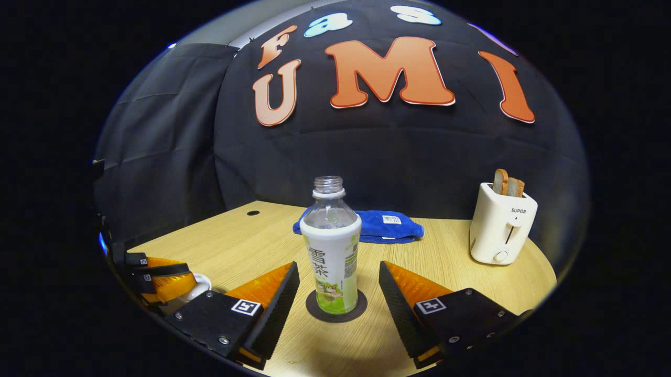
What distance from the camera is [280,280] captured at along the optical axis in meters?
0.11

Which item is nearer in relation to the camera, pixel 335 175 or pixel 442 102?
pixel 442 102

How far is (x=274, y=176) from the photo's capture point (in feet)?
2.05

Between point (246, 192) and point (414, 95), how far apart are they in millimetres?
823

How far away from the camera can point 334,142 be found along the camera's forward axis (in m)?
0.48

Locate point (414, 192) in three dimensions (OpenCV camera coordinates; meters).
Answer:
(0.216, -0.002, 0.427)

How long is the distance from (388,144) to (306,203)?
1.215 ft

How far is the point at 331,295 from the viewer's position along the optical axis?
15.1 cm

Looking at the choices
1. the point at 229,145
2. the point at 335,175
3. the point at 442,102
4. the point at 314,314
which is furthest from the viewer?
the point at 229,145

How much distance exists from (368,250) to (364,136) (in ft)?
1.08

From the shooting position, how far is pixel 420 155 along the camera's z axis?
38.3 cm

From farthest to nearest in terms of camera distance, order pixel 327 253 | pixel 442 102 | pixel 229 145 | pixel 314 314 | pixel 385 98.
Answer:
pixel 229 145
pixel 385 98
pixel 442 102
pixel 314 314
pixel 327 253

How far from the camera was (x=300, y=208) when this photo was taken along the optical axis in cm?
61.5

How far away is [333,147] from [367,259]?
1.185ft

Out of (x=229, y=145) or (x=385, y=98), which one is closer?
(x=385, y=98)

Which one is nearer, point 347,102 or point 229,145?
point 347,102

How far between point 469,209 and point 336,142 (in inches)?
18.02

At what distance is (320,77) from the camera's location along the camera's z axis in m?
0.41

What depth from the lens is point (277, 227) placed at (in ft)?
1.54

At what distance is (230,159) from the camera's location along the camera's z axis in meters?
0.73

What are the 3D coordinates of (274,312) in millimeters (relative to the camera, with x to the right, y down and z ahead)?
(-37, 81, 71)

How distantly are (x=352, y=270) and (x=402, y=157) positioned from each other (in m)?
0.36

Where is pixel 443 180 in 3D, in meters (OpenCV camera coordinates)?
(0.283, -0.036, 0.377)
